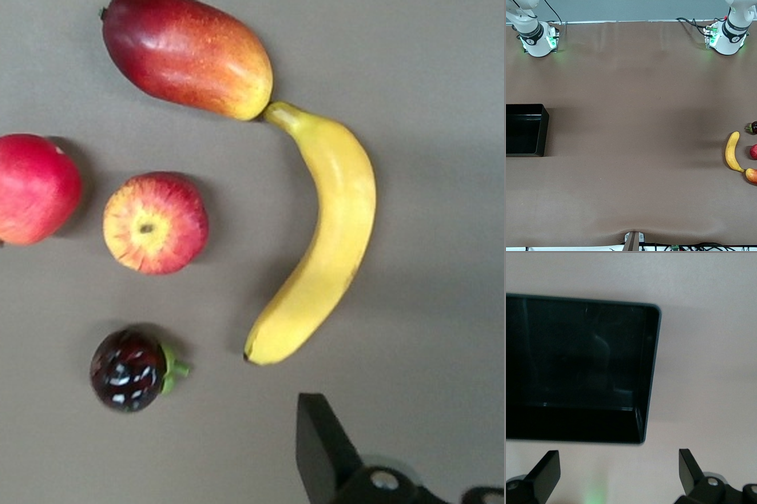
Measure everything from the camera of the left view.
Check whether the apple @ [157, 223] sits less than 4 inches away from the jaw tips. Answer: No.
